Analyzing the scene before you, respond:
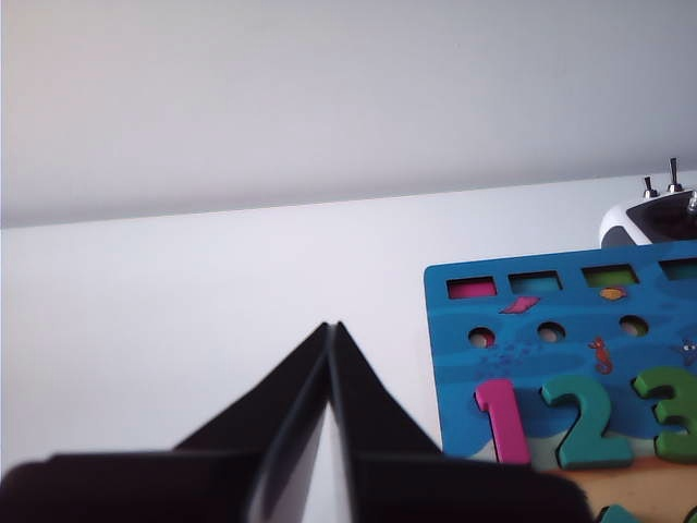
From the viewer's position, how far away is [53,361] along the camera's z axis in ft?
1.213

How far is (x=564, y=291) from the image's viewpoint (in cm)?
25.7

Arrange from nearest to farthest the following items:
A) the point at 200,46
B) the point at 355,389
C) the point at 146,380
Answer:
the point at 355,389 < the point at 146,380 < the point at 200,46

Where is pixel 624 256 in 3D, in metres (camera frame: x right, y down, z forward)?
(0.145, -0.004, 0.267)

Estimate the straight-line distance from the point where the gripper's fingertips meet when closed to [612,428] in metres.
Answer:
0.138

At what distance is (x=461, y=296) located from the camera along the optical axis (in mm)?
268

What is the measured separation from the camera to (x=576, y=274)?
26.3 cm

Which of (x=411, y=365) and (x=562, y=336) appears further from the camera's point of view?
(x=411, y=365)

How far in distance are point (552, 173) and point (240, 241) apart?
13.54 inches

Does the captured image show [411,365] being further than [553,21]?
No

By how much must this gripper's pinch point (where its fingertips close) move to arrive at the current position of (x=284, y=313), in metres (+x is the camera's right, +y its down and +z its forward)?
(-0.048, 0.017, 0.234)

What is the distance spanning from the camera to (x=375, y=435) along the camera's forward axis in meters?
0.084

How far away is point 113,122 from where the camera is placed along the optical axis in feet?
1.698

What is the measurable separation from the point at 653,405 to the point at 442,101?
37.0 centimetres

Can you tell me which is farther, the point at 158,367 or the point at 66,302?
the point at 66,302

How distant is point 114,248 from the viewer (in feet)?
1.648

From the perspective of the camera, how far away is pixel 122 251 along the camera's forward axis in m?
0.496

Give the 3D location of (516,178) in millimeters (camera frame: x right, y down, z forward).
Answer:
(177, -94, 544)

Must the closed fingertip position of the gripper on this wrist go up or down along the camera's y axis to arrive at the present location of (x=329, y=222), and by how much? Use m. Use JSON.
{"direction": "up", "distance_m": 0.062}

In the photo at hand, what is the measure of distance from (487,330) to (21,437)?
0.296 metres

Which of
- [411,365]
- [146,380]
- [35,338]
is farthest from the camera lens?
[35,338]

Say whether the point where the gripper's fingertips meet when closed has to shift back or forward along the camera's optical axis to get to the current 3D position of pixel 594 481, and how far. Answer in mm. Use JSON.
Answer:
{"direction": "forward", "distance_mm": 55}

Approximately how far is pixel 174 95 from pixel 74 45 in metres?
0.099

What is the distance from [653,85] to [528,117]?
0.404 ft

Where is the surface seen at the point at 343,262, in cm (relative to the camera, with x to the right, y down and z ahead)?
(-1.1, -0.1, 42.9)

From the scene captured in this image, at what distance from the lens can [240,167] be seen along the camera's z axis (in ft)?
1.781

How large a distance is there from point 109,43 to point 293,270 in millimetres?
287
